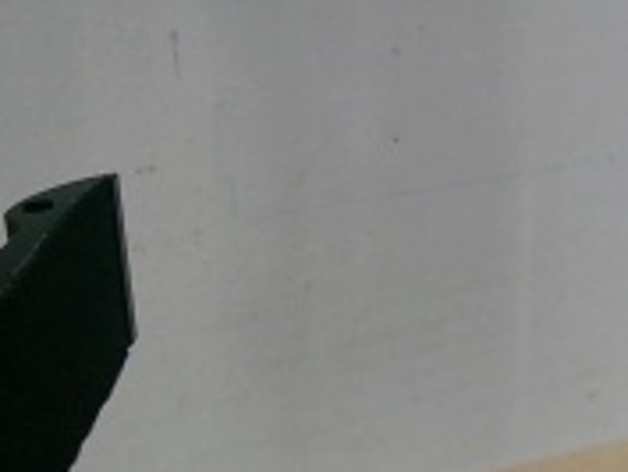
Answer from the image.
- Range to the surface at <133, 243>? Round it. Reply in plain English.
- From where the picture was taken, the surface at <133, 243> is about 0.26m away.
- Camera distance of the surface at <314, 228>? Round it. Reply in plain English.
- The surface at <314, 228> lies at roughly 0.27m from the camera.
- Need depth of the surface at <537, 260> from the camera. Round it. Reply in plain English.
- Seen from the camera, the surface at <537, 260> lies at a depth of 0.30m.
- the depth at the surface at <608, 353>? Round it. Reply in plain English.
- The camera depth at the surface at <608, 353> is 0.32m.
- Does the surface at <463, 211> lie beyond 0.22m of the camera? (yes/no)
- Yes.
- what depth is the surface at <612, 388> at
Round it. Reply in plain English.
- Along the camera's viewing axis, the surface at <612, 388> is 0.32m out.
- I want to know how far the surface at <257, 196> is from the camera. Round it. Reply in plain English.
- Along the camera's viewing axis, the surface at <257, 196> is 0.27m out.
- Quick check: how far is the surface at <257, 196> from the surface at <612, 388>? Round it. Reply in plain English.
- The actual distance between the surface at <257, 196> and the surface at <612, 388> is close to 0.17m.
